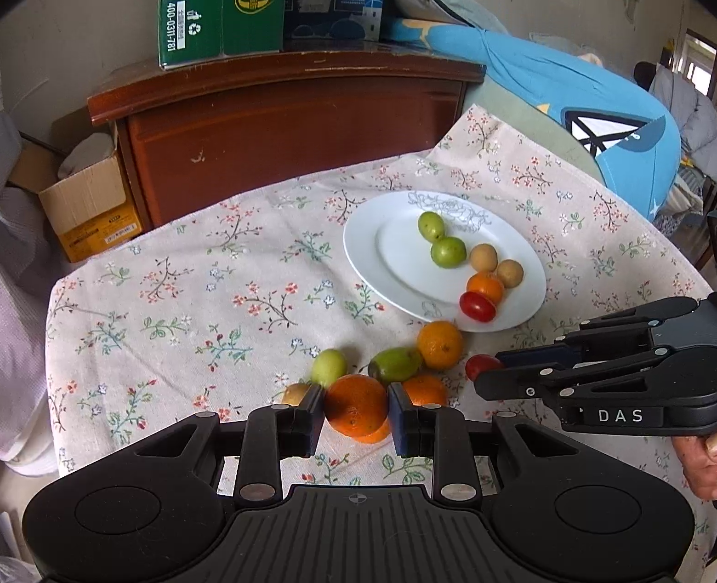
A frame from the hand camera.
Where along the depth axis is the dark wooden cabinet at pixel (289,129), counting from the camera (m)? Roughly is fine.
0.34
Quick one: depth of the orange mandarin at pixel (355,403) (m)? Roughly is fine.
0.14
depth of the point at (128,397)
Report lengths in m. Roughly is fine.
0.20
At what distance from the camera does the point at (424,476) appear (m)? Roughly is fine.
0.18
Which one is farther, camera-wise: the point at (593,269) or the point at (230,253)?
point at (593,269)
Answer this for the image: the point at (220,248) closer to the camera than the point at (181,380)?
No
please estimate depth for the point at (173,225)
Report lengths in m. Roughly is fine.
0.32
